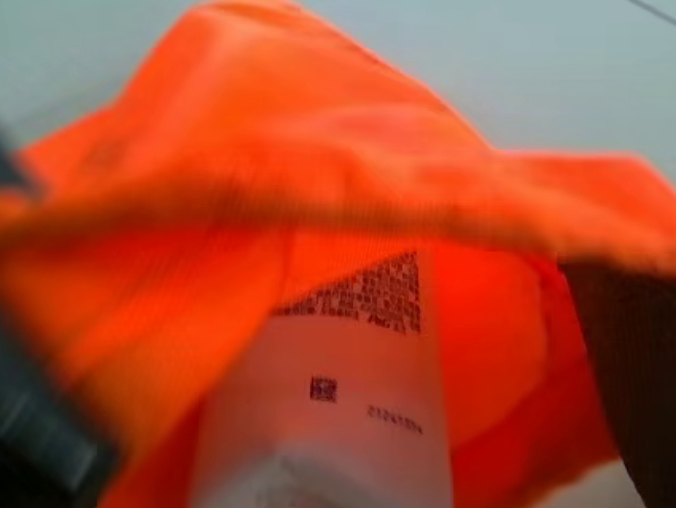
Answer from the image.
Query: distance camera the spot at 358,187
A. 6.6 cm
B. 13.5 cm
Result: A
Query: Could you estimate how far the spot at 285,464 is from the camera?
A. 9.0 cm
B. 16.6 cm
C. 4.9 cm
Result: A
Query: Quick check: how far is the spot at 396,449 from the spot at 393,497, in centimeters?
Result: 0.7 cm
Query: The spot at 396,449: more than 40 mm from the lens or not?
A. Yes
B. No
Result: A
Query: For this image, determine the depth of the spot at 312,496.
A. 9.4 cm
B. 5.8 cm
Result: A
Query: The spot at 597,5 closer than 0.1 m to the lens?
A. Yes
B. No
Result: B
